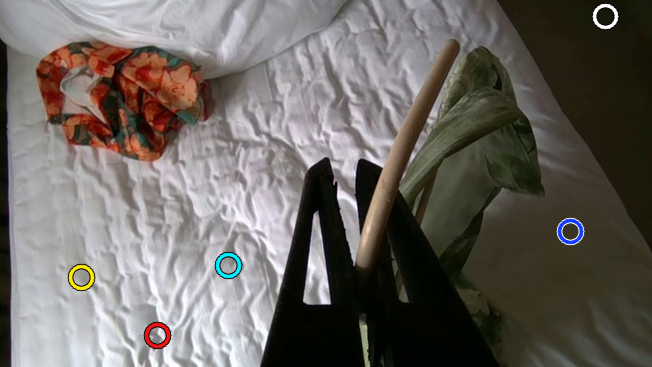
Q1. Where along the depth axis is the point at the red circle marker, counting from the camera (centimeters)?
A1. approx. 77.4 cm

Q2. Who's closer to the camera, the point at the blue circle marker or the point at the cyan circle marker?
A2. the point at the blue circle marker

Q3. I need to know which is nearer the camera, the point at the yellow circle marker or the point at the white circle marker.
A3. the point at the yellow circle marker

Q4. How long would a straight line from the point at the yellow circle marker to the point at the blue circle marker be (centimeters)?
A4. approx. 91.6 cm

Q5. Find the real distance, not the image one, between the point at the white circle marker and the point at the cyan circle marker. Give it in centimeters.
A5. approx. 145.0 cm

